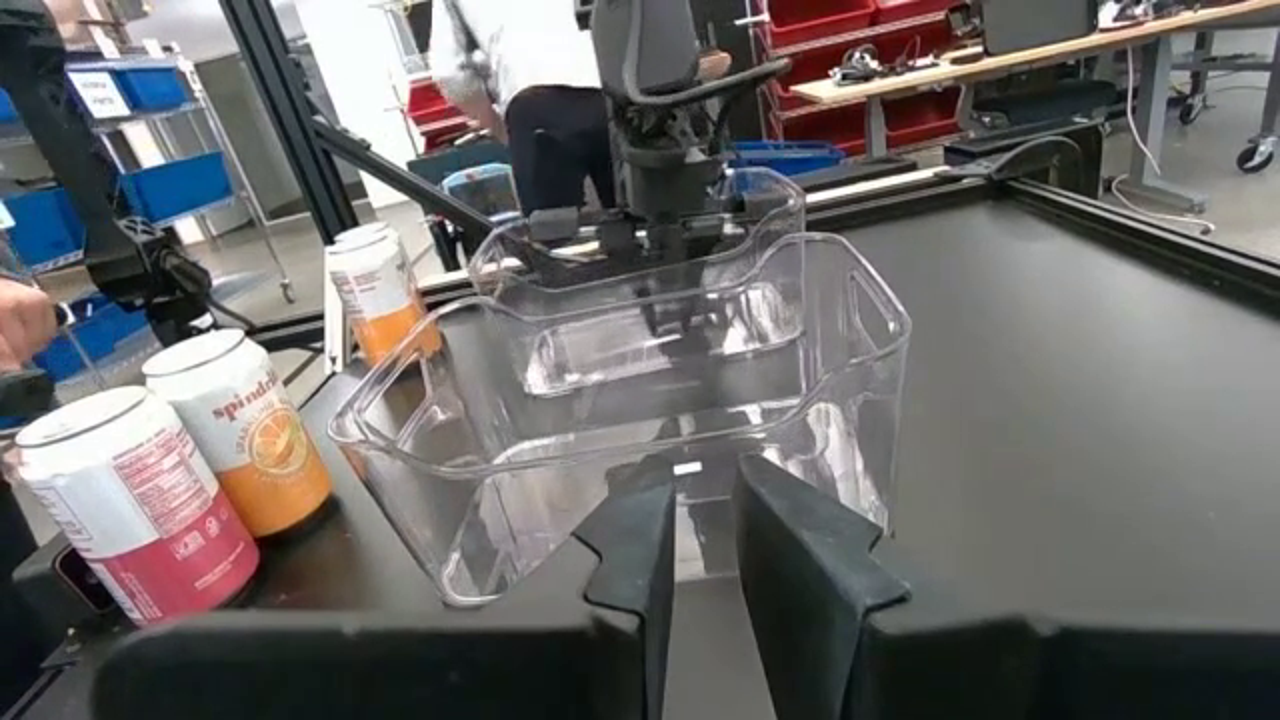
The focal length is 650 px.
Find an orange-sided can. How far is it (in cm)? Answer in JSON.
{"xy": [367, 259], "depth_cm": 58.4}
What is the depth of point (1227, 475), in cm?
30.0
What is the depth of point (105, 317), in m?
3.957
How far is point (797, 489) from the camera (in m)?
0.090
